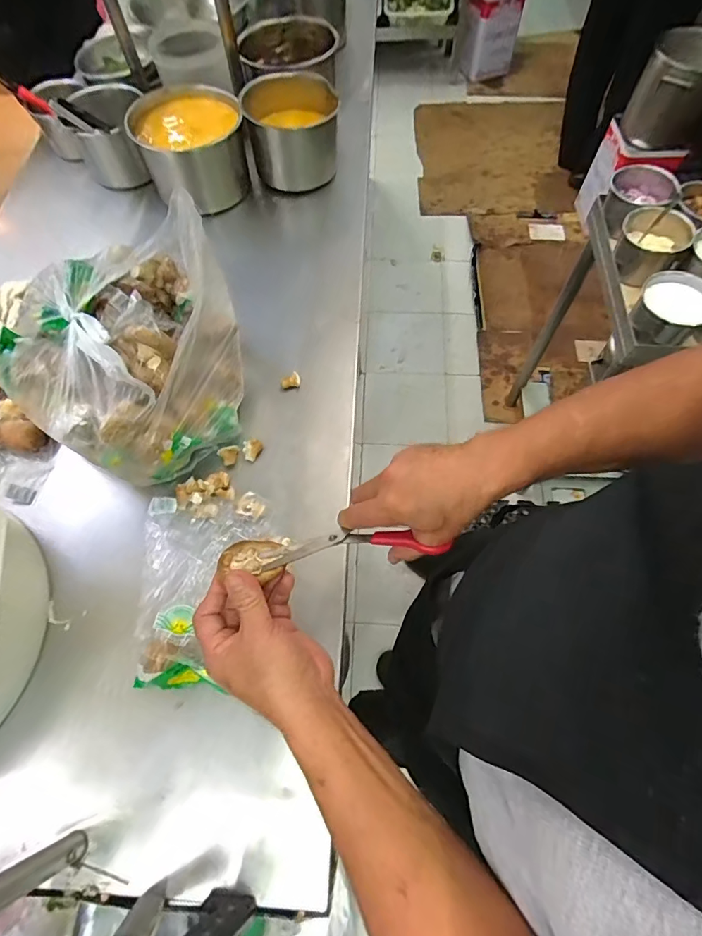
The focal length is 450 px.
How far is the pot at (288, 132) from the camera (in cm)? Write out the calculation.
Edge pixels: (288, 72), (288, 194)
True size ≈ 22.8 cm
Apparent size = 194 - 72 = 122 px
Depth = focal length * true size / apparent size = 450 * 22.8 / 122 = 84.1 cm
